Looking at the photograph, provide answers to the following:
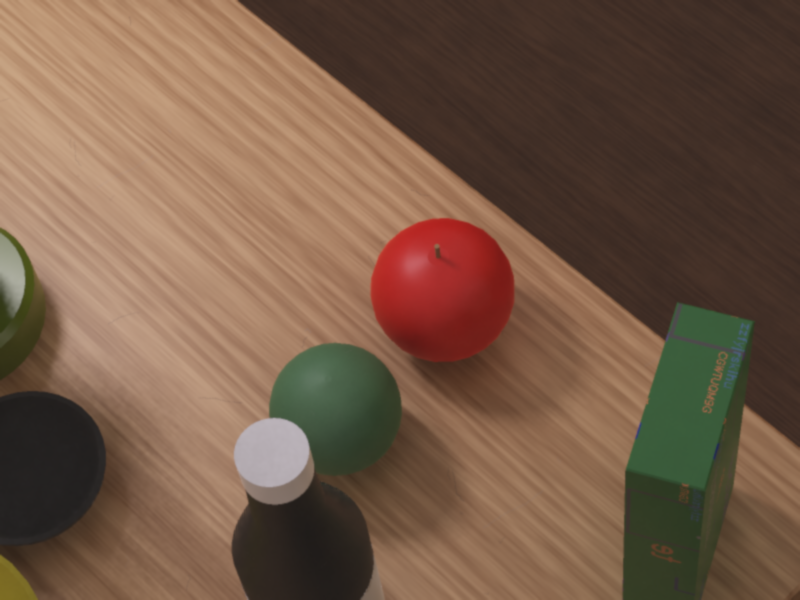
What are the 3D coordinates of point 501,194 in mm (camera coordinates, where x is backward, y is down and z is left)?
(-1906, -93, -90)

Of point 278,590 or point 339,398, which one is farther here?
point 339,398

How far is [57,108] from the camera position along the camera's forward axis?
4.026ft

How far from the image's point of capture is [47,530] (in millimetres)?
1089

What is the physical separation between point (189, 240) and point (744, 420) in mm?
315

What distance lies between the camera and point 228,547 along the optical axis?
108.7 centimetres

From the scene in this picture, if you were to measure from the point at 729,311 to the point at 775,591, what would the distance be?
0.80m

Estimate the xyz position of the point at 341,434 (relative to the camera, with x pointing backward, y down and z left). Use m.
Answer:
(-1.051, 0.065, 0.028)

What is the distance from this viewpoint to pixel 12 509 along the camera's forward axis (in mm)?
1103

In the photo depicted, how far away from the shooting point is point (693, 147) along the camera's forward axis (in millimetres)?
1913

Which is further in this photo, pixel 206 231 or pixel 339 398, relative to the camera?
pixel 206 231

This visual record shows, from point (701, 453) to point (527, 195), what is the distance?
1.01 metres

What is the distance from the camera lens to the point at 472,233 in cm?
109.2

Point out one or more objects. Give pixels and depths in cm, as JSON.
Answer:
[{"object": "bottle", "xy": [297, 524], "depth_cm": 88.1}]

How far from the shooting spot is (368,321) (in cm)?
114.3

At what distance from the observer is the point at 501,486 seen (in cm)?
109.1

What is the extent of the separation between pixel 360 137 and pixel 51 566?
29.4cm

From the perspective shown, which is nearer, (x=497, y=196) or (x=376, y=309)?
(x=376, y=309)
